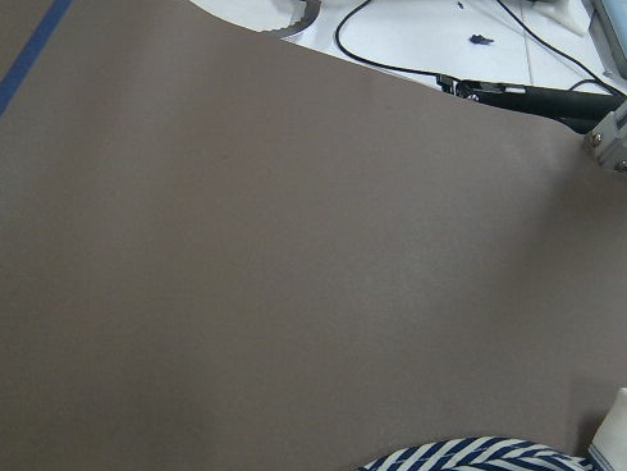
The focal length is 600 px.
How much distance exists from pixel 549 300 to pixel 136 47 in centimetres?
28.7

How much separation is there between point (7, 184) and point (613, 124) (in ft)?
1.24

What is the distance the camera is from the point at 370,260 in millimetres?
324

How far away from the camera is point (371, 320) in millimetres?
302

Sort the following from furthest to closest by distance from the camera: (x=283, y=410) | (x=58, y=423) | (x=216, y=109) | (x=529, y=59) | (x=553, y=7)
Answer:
(x=553, y=7) > (x=529, y=59) > (x=216, y=109) > (x=283, y=410) > (x=58, y=423)

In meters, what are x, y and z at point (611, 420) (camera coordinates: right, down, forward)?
(0.148, 0.092, 0.296)

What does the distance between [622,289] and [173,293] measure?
269mm

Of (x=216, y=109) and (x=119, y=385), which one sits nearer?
(x=119, y=385)

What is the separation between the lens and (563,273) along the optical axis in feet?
1.18

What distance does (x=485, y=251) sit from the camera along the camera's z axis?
35.2 cm

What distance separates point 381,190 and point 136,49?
17.1 cm

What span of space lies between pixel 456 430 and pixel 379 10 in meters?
0.50

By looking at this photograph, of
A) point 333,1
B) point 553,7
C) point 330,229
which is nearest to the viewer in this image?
point 330,229

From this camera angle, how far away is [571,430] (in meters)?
0.30

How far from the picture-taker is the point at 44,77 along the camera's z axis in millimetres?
329

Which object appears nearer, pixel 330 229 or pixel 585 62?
pixel 330 229

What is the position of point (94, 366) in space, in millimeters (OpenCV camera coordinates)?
(-93, 56, 249)

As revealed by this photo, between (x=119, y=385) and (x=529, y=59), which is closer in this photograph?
(x=119, y=385)

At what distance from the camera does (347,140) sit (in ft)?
1.22

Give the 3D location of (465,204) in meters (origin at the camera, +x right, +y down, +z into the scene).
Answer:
(0.093, -0.019, 0.369)

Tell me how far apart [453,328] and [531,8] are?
57.6 centimetres

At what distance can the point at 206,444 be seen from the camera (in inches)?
9.65

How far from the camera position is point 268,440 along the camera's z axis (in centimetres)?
25.3
